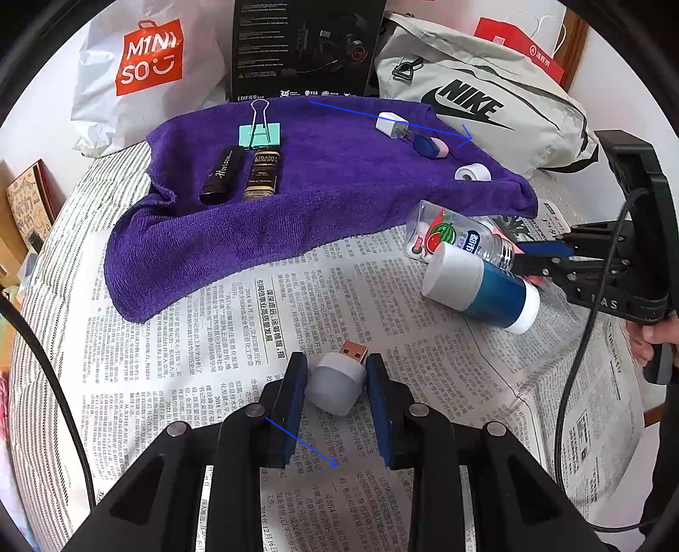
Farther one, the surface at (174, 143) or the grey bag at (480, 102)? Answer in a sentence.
Of the surface at (174, 143) and the grey bag at (480, 102), the one sitting further away is the grey bag at (480, 102).

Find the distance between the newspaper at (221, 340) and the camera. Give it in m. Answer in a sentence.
The camera sees the newspaper at (221, 340) at a depth of 0.125 metres.

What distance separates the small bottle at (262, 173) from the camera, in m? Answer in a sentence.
Measured from the camera, the small bottle at (262, 173) is 0.180 metres away.

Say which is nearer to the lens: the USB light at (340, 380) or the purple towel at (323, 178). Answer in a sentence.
The nearer to the camera, of the USB light at (340, 380) and the purple towel at (323, 178), is the USB light.

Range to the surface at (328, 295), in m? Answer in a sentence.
The surface at (328, 295) sits 0.149 metres from the camera.

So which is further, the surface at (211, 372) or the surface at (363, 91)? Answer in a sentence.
Between the surface at (211, 372) and the surface at (363, 91), the object deeper in the scene is the surface at (363, 91).

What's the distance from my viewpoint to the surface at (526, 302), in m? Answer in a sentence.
In camera coordinates, the surface at (526, 302) has a depth of 0.127 metres.

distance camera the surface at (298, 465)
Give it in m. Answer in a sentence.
Along the camera's viewing axis, the surface at (298, 465) is 0.096 metres out.

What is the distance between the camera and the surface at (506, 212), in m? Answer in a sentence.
From the look of it, the surface at (506, 212) is 0.224 metres from the camera.

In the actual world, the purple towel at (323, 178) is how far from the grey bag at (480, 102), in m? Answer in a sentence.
Taking depth into account, the purple towel at (323, 178) and the grey bag at (480, 102) are 0.291 metres apart.

